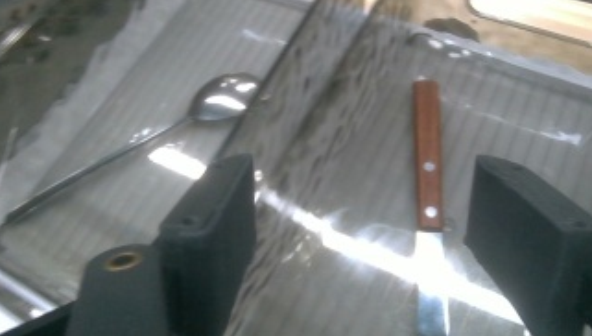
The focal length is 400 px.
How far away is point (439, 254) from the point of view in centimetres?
21.6

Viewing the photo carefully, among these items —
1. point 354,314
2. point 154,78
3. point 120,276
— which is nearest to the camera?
point 120,276

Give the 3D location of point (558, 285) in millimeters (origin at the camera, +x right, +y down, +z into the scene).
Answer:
(46, 21, 68)

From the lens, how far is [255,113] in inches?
7.47

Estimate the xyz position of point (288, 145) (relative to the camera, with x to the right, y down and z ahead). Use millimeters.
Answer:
(-3, -10, 173)

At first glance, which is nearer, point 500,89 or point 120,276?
point 120,276

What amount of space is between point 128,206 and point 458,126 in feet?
0.707

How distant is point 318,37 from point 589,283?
0.189 meters

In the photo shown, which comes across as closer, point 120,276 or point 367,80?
point 120,276

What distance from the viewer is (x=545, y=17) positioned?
223 millimetres

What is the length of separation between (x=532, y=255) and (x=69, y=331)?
77mm

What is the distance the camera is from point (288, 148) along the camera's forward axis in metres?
0.173

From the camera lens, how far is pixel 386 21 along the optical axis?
22.2cm

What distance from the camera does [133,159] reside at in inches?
10.86

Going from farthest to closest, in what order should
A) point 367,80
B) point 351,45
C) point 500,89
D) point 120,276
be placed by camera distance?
1. point 500,89
2. point 367,80
3. point 351,45
4. point 120,276

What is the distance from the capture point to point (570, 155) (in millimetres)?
228

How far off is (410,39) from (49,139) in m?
0.257

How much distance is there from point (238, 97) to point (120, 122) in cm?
8.6

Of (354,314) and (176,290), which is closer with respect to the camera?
(176,290)

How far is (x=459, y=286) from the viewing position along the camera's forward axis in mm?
207

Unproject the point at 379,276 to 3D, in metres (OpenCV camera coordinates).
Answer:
(0.045, 0.059, 0.217)

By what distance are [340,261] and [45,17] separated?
0.226 m

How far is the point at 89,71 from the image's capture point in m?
0.285
